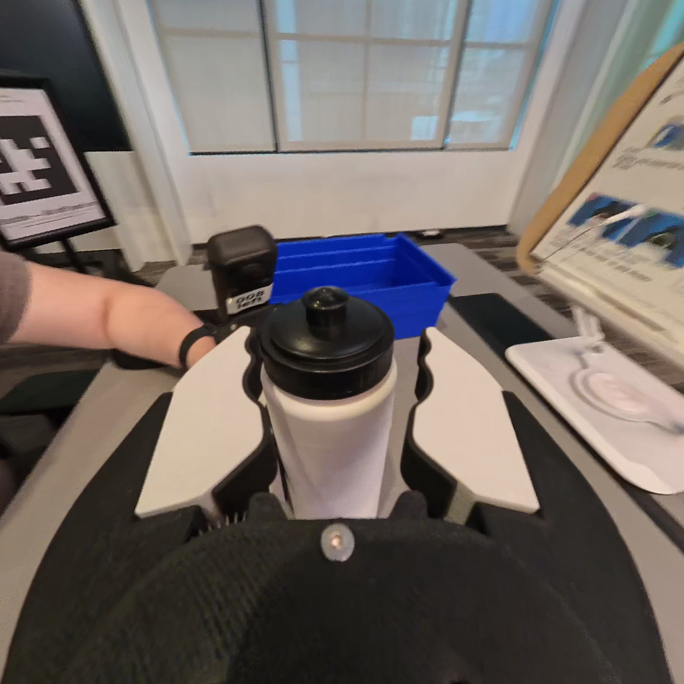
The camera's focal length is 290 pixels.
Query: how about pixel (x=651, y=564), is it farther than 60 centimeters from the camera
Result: no
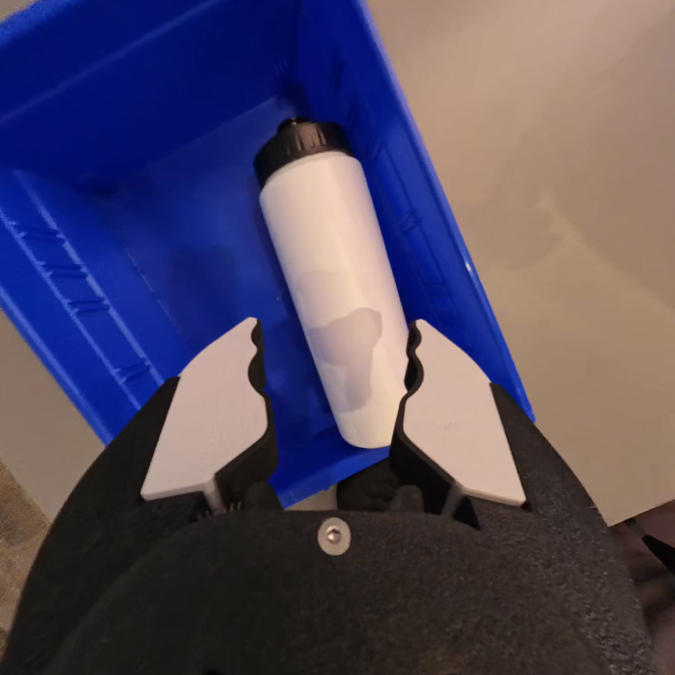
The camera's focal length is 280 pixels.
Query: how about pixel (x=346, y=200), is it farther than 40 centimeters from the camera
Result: no
